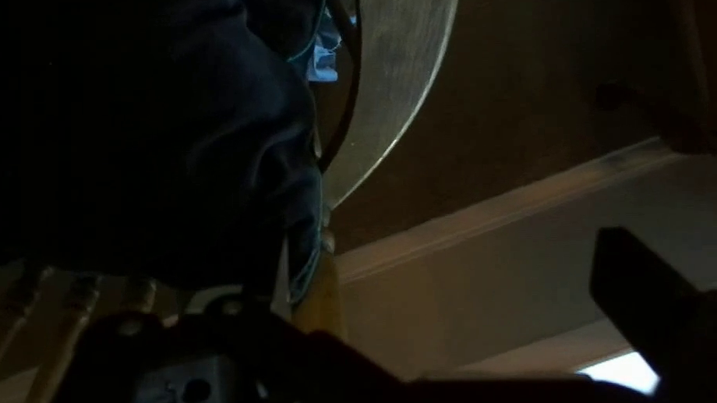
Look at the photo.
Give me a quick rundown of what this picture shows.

A dim, tilted indoor view with dark fabric close to the camera, a curved wooden edge, a wall with pale trim, and dark gripper parts along the bottom.

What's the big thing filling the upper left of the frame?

It's a dark, soft fabric item with lighter piping along its edge, like a cushion.

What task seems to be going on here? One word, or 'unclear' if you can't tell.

Unclear

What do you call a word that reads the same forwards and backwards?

A palindrome

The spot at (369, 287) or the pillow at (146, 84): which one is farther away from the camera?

spot at (369, 287)

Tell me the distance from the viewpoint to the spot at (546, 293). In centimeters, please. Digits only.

86.2

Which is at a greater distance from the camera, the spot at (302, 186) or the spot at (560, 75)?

spot at (560, 75)

